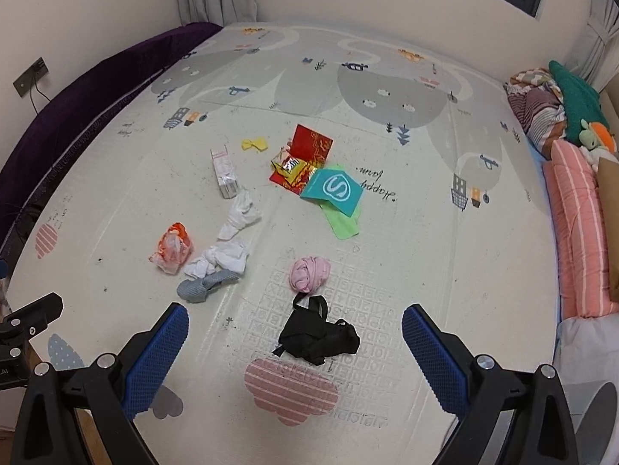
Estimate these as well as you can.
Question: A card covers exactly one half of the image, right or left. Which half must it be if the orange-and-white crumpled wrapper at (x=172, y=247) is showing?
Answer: right

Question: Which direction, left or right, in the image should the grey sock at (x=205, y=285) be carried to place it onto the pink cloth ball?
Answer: right

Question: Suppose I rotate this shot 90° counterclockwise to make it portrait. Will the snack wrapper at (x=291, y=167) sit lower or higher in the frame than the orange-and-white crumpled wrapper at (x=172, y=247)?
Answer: higher

